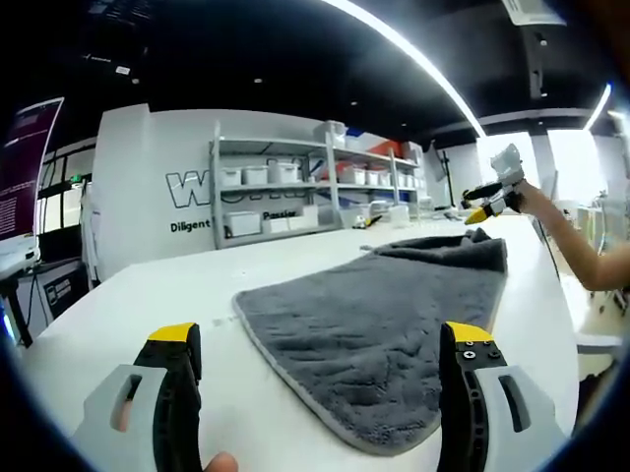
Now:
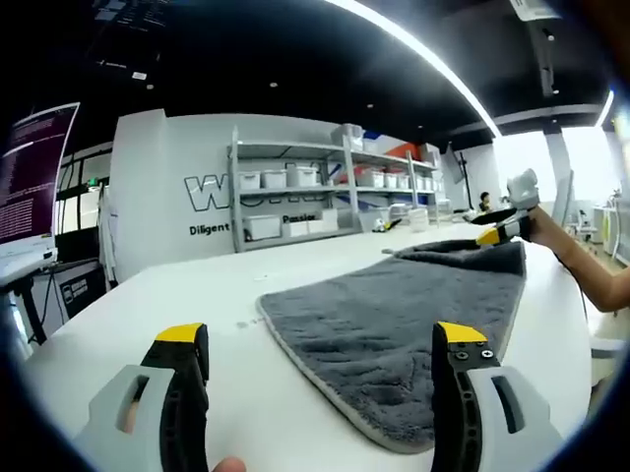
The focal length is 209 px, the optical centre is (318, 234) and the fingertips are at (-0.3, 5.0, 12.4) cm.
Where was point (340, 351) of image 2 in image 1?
[314, 350]
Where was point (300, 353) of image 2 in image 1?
[274, 351]
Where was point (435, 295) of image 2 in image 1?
[414, 292]
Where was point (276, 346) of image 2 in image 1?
[250, 344]
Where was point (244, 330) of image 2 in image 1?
[220, 328]
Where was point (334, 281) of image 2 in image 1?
[311, 278]
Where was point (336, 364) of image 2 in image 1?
[309, 363]
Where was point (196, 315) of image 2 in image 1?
[177, 313]
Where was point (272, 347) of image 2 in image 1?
[246, 345]
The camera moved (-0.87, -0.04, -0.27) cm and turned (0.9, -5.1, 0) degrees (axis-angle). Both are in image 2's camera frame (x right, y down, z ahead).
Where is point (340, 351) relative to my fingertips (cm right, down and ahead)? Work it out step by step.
Match in image 1: (314, 350)
Lens distortion: too large to triangulate
Depth: about 16.6 cm
Right of the camera: about 1.9 cm
Down from the camera: about 10.5 cm
From the fingertips = (right, down, depth) - fingertips = (1.9, 10.5, 16.6) - (-0.3, 5.0, 12.4) = (2.2, 5.5, 4.2) cm
Is that point where the fingertips would close? no
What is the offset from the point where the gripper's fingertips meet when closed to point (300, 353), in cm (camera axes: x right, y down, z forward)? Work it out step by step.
Match in image 1: (274, 351)
Lens distortion: too large to triangulate
Depth: about 16.8 cm
Right of the camera: about -1.6 cm
Down from the camera: about 10.8 cm
From the fingertips = (right, down, depth) - fingertips = (-1.6, 10.8, 16.8) - (-0.3, 5.0, 12.4) = (-1.3, 5.8, 4.4) cm
Is that point where the fingertips would close? no
